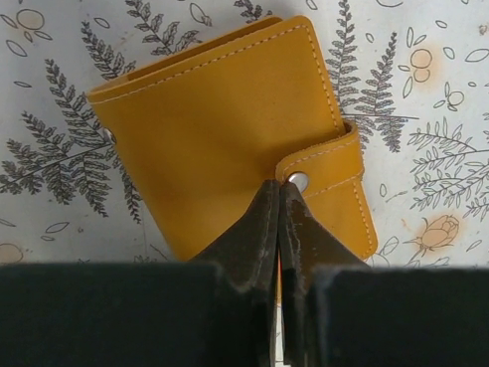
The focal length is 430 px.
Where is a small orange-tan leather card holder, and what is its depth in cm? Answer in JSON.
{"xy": [221, 118], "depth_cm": 14.6}
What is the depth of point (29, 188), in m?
0.158
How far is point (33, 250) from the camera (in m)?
0.166
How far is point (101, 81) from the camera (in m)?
0.149
